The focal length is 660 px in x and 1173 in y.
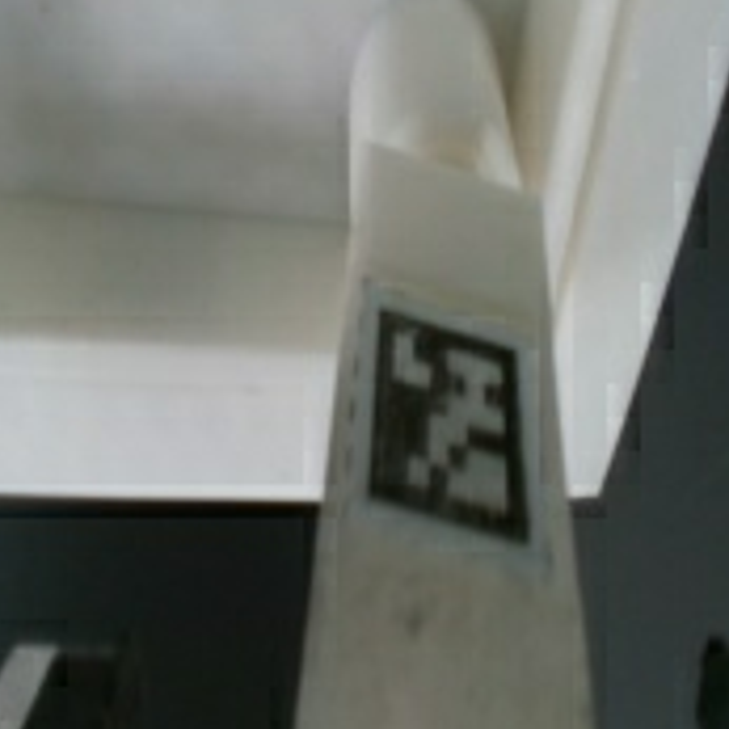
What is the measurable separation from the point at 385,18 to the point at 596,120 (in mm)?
42

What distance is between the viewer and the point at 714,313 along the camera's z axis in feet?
0.58

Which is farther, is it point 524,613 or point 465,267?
point 465,267

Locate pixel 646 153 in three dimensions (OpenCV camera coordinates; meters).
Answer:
(0.050, -0.021, 0.118)

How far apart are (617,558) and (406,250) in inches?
6.06

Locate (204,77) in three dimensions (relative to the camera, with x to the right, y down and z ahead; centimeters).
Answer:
(-3.2, -3.3, 13.5)

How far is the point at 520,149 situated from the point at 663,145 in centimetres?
2.8

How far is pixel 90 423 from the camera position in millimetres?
141

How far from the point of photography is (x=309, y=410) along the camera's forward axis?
142 mm

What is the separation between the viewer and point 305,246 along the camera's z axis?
0.15m

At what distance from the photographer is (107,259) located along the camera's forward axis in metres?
0.14

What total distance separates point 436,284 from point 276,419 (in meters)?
0.06

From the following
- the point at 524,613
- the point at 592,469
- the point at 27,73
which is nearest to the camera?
the point at 524,613

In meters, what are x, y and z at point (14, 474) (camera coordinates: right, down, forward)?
(-0.075, 0.013, 0.146)

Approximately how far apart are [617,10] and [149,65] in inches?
3.46

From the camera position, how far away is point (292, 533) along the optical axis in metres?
0.21

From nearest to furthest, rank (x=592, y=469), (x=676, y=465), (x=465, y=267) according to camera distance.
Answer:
1. (x=465, y=267)
2. (x=592, y=469)
3. (x=676, y=465)

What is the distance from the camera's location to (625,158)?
0.12 metres

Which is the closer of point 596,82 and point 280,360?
point 596,82

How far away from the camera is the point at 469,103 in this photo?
117 mm

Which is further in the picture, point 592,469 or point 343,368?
point 592,469

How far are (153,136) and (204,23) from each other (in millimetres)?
20

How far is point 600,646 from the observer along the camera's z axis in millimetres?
246
